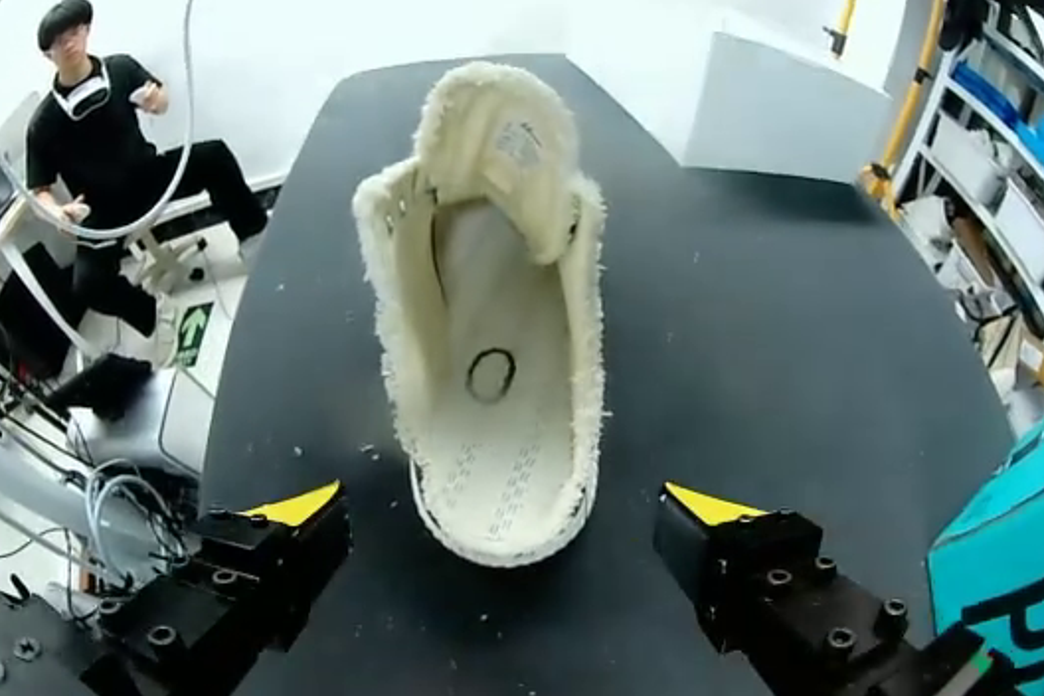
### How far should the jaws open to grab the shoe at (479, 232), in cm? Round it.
8 cm

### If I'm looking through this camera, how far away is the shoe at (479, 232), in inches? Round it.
11 in

